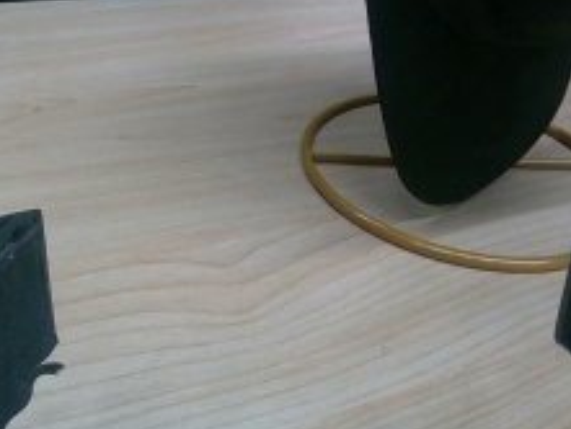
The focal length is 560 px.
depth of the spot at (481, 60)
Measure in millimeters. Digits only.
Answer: 203
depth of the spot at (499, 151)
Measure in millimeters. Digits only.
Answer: 234
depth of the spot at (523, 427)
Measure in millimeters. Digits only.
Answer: 171
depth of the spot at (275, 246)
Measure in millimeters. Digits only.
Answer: 230
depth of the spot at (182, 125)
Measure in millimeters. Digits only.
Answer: 307
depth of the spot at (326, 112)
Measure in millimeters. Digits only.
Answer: 322
